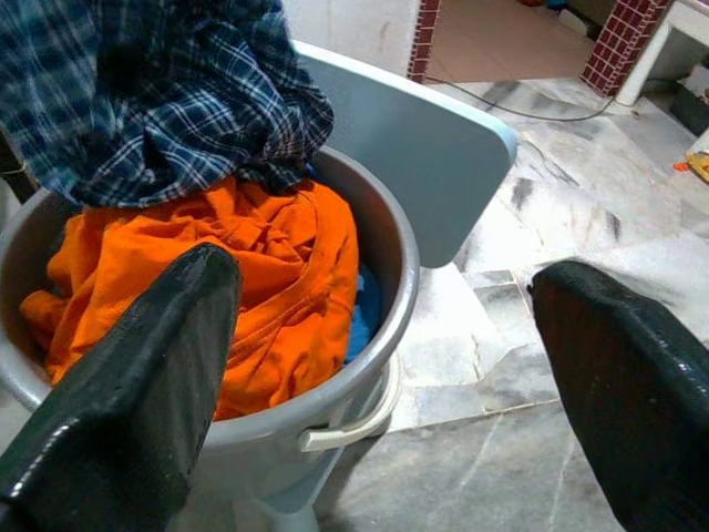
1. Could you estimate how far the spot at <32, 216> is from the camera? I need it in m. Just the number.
0.377
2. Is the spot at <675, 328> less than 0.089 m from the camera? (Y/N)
Y.
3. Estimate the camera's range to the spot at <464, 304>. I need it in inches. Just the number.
44.3
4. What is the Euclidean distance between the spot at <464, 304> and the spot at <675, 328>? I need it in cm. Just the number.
108.8
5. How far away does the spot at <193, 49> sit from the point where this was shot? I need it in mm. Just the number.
314
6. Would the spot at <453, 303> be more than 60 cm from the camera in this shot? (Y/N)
Y.
